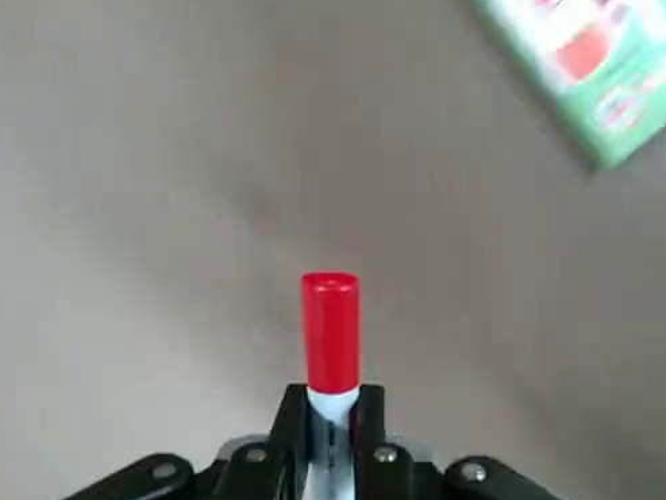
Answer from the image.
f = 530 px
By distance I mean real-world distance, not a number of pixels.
1. Let me check the distance from point (8, 187) to point (49, 250).
0.045 metres
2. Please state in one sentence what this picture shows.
The picture shows a black gripper holding a white marker with a red cap above a plain greyish surface, with part of a green package visible in a corner.
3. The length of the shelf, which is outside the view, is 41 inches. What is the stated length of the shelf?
The stated length of the shelf is 41 inches.
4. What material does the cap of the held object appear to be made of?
The cap appears to be made of plastic.
5. Where along the depth axis is point (357, 457), counting from the camera?
0.114 metres
6. How far is point (150, 296) from me, looking through this camera?
0.336 metres
7. Guess how far the whiteboard marker at (330, 337) is from the lens.
0.136 metres
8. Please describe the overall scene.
A black gripper with visible metal screws extends from the bottom of the view and grasps a white, pen-like object with a red cap. Beneath it lies a plain, blurry greyish-brown surface. A green package with red and white printed graphics is partly visible in the upper right corner.
